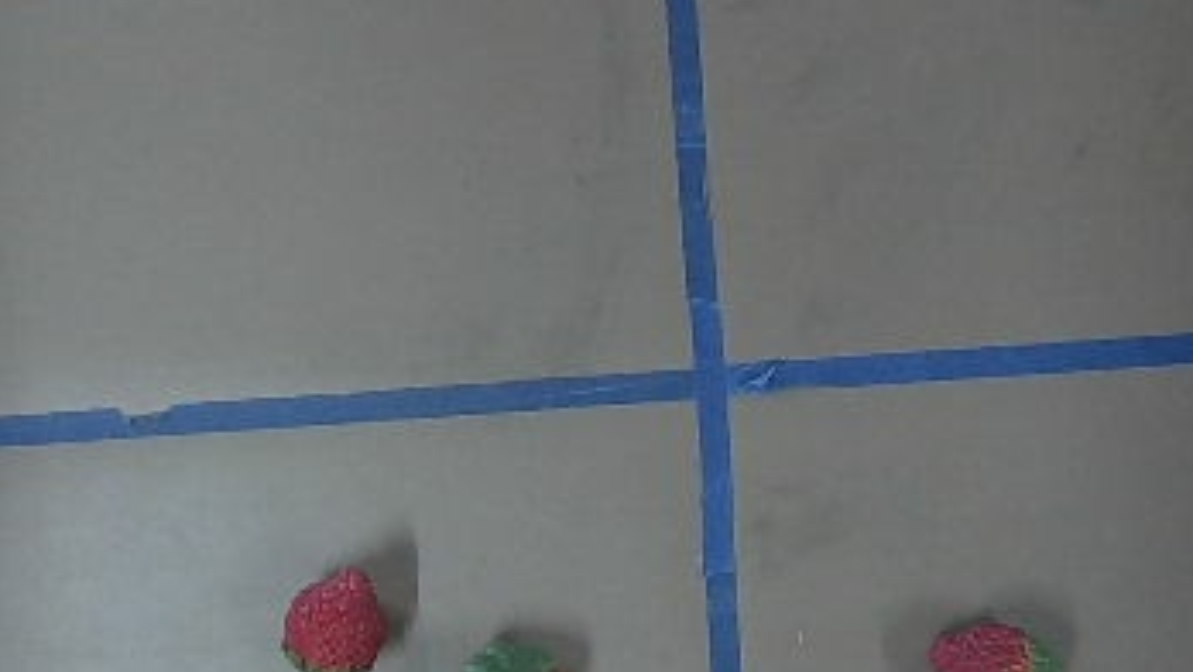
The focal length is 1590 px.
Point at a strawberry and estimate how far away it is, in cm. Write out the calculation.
Location: (334, 622)
Edge pixels: (290, 653), (382, 607)
Size in the image = √((382 - 290)² + (653 - 607)²) = 103 px
Actual size ≈ 3.1 cm
Depth = focal length × actual size / size in the image = 1590 × 3.1 / 103 = 47.9 cm
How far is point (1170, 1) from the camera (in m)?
0.508
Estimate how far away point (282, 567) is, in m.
0.514
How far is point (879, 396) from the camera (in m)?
0.514
